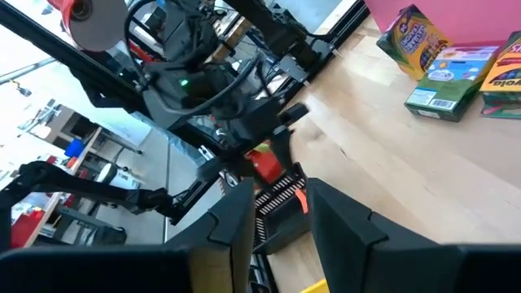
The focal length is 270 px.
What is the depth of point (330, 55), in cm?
68.9
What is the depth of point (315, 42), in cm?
71.3
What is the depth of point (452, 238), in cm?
29.6
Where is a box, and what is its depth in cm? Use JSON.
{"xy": [413, 41], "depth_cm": 40.5}
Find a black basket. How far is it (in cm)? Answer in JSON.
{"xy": [281, 218], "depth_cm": 50.2}
